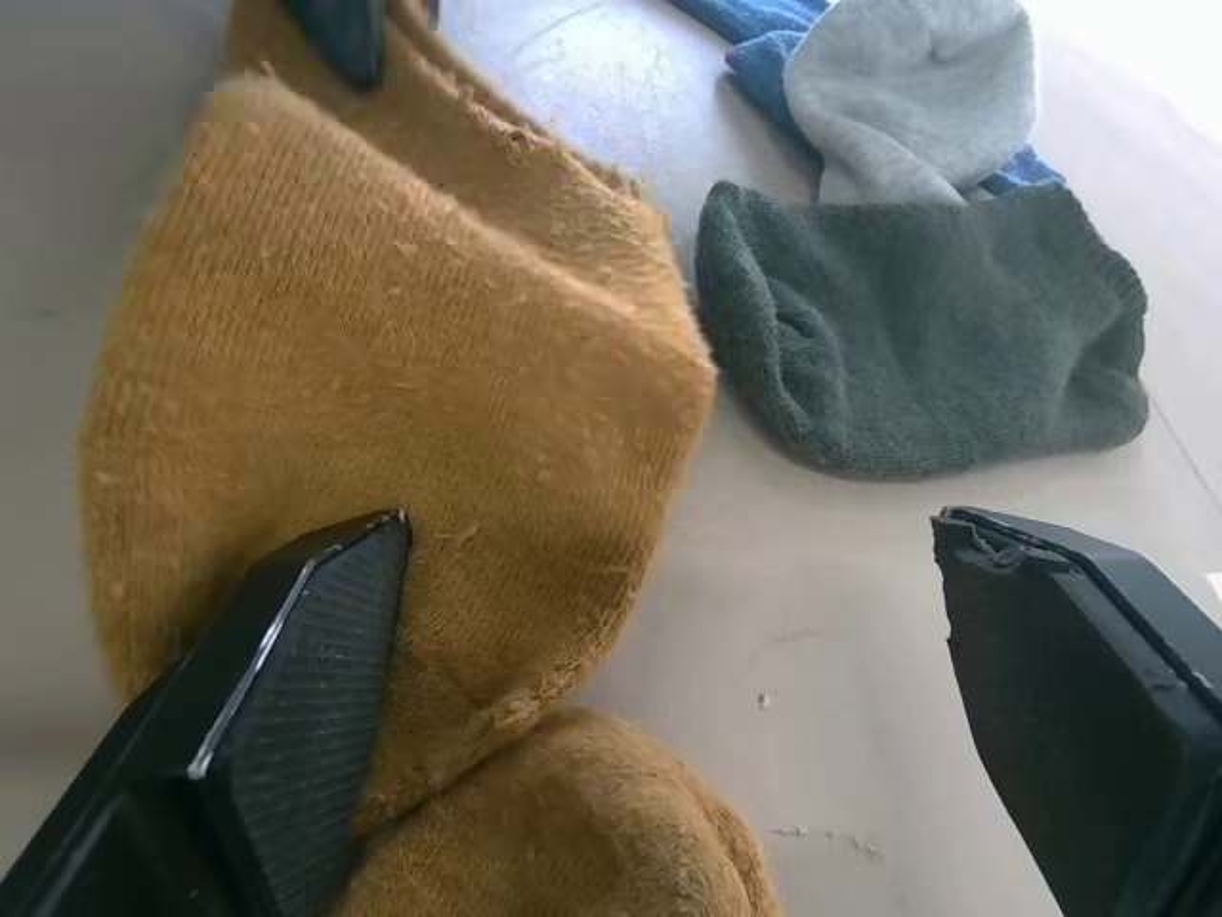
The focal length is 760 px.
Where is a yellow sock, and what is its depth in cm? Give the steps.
Position in the image: (384, 365)
Endpoints: (82, 508), (699, 436)
Apparent span = sqrt((699 - 82)**2 + (508 - 436)**2) = 621 px
True span ~ 7.3 cm
Distance from the camera = focal length * true span / apparent span = 760 * 7.3 / 621 = 8.9 cm
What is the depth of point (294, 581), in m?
0.070
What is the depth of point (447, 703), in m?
0.092
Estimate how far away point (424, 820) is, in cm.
8.5
